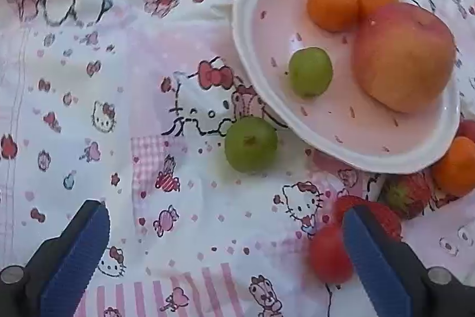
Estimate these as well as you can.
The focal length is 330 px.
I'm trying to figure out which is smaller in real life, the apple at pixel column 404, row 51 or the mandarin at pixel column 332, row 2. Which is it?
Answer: the mandarin
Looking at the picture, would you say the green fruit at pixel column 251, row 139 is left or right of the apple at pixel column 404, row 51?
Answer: left
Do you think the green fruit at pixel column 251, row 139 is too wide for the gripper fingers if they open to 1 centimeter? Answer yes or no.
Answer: yes
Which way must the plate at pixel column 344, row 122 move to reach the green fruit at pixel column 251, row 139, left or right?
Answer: left
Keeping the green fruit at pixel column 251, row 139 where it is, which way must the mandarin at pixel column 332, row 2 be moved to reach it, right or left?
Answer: left
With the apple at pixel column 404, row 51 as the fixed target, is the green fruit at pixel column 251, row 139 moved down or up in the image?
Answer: up
